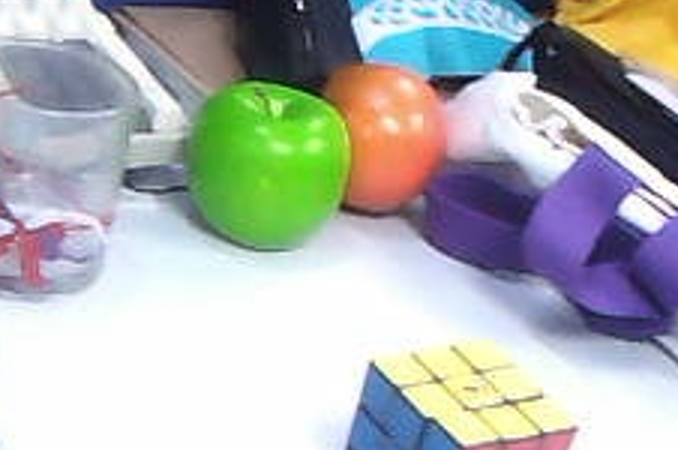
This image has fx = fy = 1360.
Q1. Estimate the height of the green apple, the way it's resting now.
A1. 0.067 m

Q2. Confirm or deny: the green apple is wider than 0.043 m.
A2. yes

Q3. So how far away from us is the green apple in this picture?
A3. 0.636 m

